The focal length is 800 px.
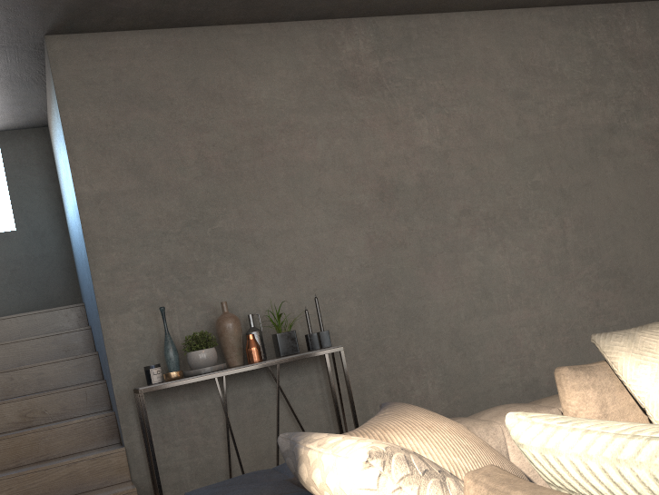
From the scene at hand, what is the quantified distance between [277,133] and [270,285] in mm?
898

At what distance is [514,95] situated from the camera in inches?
209

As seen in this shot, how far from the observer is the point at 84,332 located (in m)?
5.28

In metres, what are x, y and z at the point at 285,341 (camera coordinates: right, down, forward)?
(-0.24, 0.51, 4.38)

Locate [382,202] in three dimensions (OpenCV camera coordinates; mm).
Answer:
(324, -274, 4904)

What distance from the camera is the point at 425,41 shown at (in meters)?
5.17

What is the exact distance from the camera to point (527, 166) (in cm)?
528

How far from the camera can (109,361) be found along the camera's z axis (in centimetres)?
426

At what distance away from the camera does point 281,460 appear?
4467 mm

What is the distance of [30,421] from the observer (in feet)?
15.0

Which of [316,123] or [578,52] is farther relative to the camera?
[578,52]

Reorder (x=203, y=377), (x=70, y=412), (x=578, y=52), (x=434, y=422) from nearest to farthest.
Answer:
(x=434, y=422) → (x=203, y=377) → (x=70, y=412) → (x=578, y=52)

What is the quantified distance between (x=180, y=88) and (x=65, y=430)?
6.56 feet

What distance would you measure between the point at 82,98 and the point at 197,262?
107cm

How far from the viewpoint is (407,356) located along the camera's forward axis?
15.8 ft

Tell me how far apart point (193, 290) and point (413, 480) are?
10.6 feet

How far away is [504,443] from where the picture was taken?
2237 mm

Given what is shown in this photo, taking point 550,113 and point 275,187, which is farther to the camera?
point 550,113

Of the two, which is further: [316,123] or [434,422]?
[316,123]

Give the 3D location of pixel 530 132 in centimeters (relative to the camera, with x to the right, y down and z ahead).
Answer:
(133, -76, 532)

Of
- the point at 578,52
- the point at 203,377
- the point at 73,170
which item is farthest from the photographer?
the point at 578,52

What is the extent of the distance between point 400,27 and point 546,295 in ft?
6.38

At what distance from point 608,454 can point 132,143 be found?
3920 millimetres
